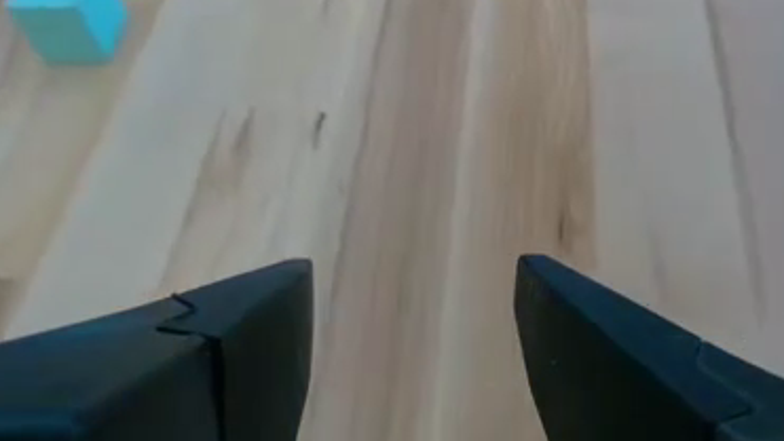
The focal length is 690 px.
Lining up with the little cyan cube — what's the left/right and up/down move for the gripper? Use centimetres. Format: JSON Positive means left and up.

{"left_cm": 11.5, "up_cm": 2.6}

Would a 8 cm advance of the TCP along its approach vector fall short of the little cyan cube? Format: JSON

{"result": true}

